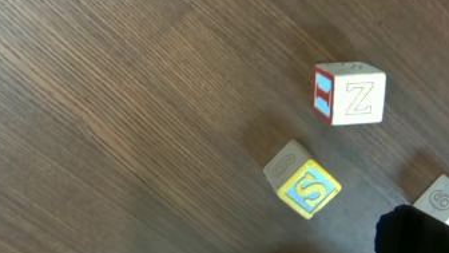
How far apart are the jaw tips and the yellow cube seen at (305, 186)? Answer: Approximately 0.178 m.
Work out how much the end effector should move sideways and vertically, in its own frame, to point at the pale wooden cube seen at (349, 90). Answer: Right: 0.095 m / down: 0.042 m.
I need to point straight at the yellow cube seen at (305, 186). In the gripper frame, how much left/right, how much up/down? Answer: Right: 0.073 m / down: 0.098 m.
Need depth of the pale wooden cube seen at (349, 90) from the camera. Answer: Approximately 0.243 m.
